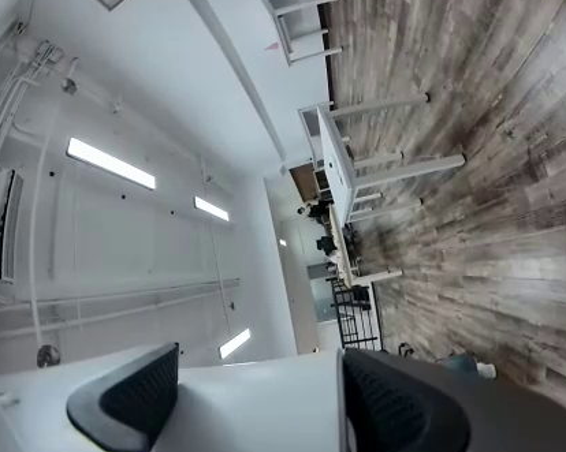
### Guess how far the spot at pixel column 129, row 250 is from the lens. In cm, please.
232.5 centimetres.

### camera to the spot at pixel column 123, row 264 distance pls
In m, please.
It's about 2.180 metres away.

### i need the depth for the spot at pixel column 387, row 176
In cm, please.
Close to 103.4 centimetres.

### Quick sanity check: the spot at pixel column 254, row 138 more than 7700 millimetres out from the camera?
nope

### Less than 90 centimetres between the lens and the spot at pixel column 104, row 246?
nope

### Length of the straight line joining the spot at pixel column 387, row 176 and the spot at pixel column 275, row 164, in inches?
My estimate is 181.9 inches.

